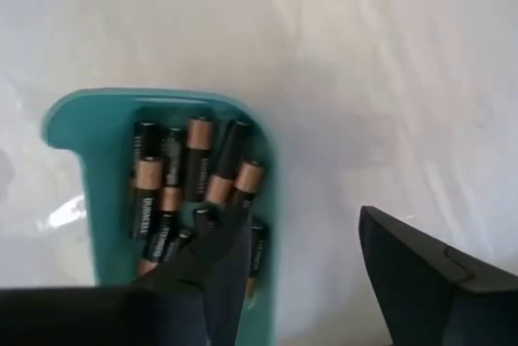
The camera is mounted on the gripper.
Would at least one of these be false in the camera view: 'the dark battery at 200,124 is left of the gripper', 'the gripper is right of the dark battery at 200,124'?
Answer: no
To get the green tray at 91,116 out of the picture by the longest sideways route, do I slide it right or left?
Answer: right
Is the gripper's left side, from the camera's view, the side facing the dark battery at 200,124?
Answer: yes
